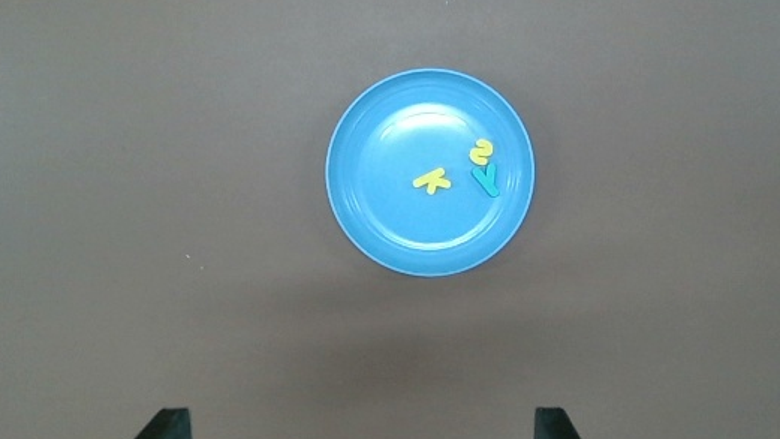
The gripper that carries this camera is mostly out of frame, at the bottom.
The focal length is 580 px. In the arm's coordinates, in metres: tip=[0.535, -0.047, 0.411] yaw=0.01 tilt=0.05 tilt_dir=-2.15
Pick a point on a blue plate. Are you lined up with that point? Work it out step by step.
Blue plate: pixel (431, 150)
Going straight down, the gripper lands at: (403, 210)
Offset right in the picture ≈ 0.029 m
Offset up in the picture ≈ 0.057 m
Picture right, in the arm's axes = (cos(yaw), sin(yaw)) = (cos(0.01), sin(0.01)) = (1.000, 0.010)
Picture up, in the arm's axes = (-sin(yaw), cos(yaw)) = (-0.010, 1.000)
Move = offset right × picture right + offset up × picture up = 0.029 × (1.000, 0.010) + 0.057 × (-0.010, 1.000) = (0.028, 0.057) m
New position = tip + move = (0.535, -0.047) + (0.028, 0.057) = (0.563, 0.010) m
Length of the move = √(0.028² + 0.057²) = 0.064 m
Lined up (within 0.02 m)? 0.064 ≥ 0.02, so no
